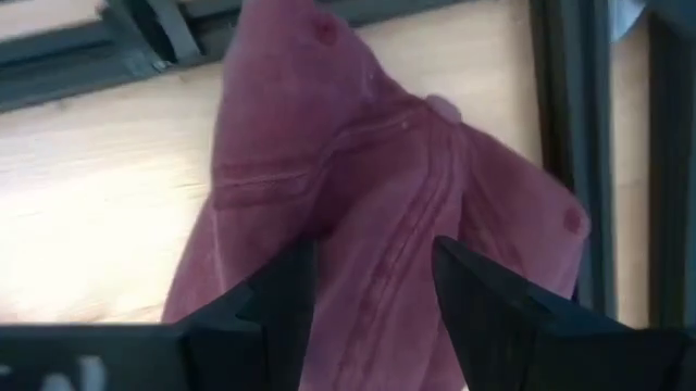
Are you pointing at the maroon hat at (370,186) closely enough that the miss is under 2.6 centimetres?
Yes.
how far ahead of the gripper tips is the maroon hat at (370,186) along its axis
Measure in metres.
Around 0.03 metres to go.
